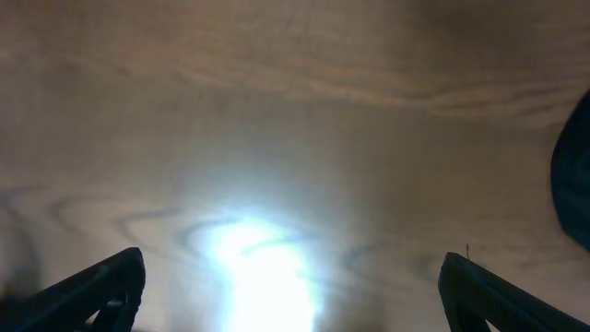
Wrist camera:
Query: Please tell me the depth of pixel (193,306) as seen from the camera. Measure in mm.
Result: I'd say 438 mm.
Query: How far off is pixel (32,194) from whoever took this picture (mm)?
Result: Close to 457 mm.
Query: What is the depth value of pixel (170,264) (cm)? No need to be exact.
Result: 44 cm or so.
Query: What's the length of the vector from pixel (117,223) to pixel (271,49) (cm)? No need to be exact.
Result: My estimate is 34 cm.
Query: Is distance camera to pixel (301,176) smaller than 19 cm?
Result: No.
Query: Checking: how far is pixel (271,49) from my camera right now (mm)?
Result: Maybe 399 mm.
